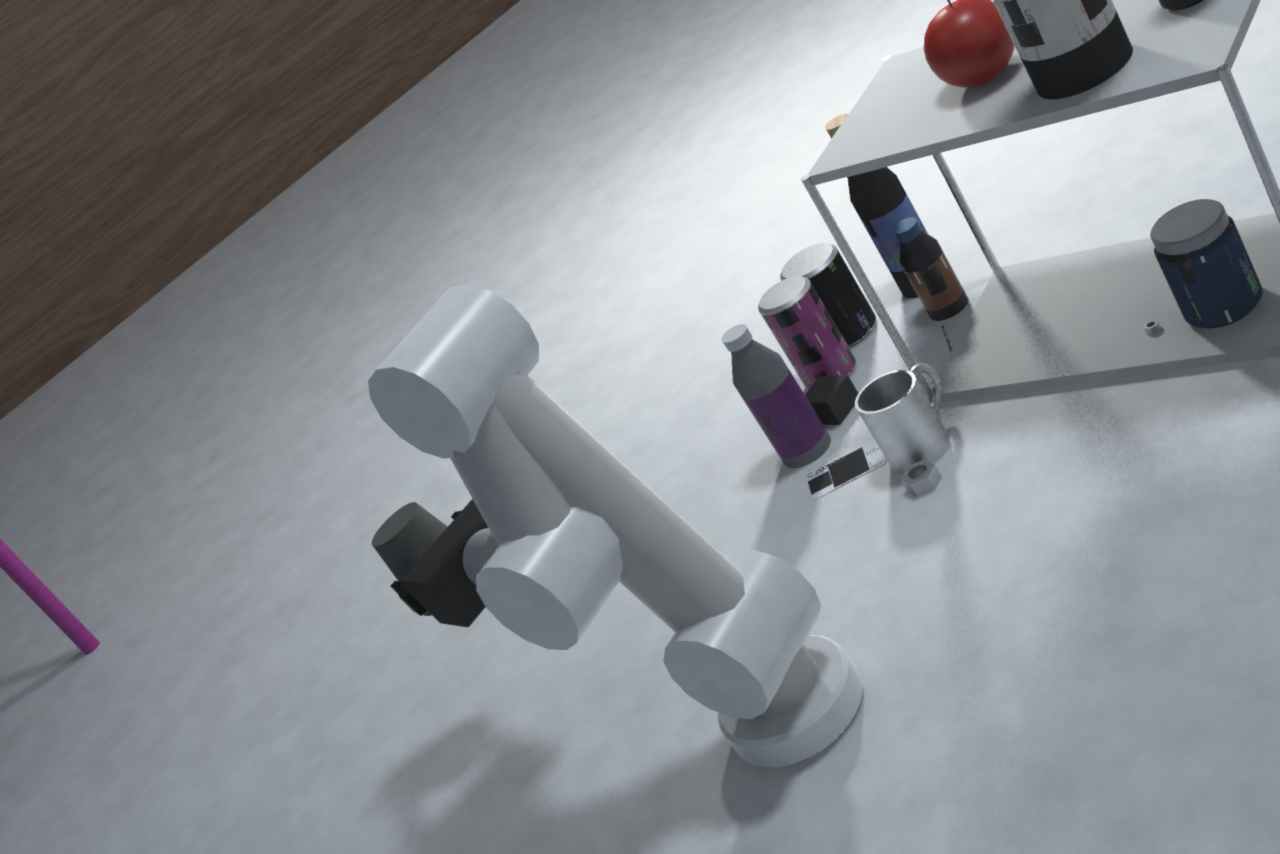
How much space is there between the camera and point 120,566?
101.42 inches

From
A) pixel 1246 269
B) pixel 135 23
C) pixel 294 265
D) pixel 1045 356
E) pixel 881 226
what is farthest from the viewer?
pixel 135 23

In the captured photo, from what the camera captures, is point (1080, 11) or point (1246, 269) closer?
point (1080, 11)

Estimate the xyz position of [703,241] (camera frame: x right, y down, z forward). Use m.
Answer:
(0.093, -0.273, 2.340)

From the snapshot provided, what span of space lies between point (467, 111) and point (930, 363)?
218.4cm

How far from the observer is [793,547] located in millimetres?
1601

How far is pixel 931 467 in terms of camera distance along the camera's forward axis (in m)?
1.551

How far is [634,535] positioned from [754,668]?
0.145m

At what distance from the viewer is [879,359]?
1.801 metres

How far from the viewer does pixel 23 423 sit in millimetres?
3625

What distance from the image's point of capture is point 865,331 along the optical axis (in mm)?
1851

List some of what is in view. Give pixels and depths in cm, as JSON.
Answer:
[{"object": "bottle", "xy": [775, 399], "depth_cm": 166.8}, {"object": "card", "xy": [845, 469], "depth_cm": 166.0}]

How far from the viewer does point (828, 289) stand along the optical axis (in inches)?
71.54

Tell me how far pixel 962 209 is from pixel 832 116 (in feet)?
2.418

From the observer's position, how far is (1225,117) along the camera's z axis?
71.33 inches

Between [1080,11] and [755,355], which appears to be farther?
[755,355]

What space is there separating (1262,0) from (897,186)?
581mm

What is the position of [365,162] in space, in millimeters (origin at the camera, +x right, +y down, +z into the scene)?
(-661, -637, 3831)
